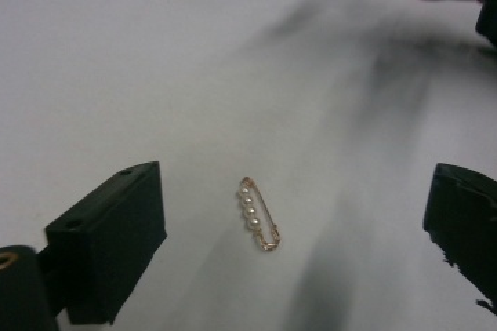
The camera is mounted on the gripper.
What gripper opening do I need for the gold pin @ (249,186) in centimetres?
1.0 centimeters
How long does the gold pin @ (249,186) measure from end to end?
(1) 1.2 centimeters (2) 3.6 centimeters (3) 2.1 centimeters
2
